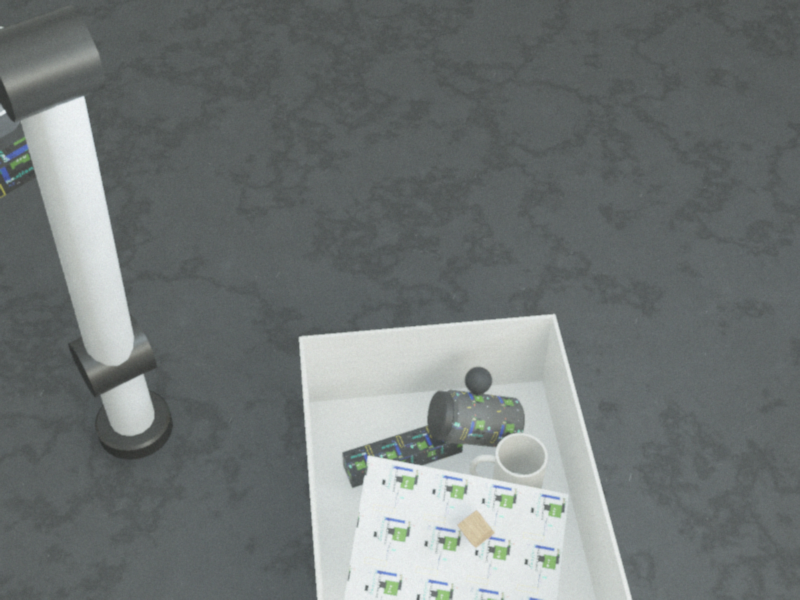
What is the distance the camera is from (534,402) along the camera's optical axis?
5.994 ft

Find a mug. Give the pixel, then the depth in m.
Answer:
(516, 460), 1.706 m

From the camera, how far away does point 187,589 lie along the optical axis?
161.2cm

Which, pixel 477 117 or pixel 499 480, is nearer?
pixel 499 480

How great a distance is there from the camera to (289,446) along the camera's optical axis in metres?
1.774

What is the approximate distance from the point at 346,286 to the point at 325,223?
166mm

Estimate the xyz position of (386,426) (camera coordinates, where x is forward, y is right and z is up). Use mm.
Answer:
(1796, -22, -205)

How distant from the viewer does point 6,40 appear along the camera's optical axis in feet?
3.574

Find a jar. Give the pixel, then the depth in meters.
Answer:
(474, 418), 1.670 meters

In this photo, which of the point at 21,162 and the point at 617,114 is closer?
the point at 21,162

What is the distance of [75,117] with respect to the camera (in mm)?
1178

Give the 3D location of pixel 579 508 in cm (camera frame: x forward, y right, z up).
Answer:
(165.6, 26.9, -31.2)

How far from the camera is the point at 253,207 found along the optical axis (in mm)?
2129

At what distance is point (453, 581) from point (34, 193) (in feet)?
3.826

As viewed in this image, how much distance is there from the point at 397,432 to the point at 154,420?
0.389m

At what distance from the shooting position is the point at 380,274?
201.7cm

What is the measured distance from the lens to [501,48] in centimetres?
245.9

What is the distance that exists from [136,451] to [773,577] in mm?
984

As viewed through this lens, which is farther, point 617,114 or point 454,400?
point 617,114
